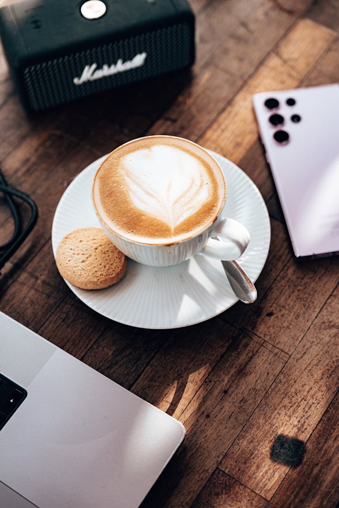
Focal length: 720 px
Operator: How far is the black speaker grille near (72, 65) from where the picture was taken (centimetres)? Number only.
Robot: 59.4
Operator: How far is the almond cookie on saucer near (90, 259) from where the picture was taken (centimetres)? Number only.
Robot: 52.4
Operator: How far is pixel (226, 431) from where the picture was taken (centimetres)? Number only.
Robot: 51.2
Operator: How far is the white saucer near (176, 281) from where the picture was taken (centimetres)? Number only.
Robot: 53.4
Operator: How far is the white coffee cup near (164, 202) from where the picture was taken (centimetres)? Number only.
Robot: 50.8
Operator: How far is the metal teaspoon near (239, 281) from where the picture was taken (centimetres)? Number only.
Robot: 52.7
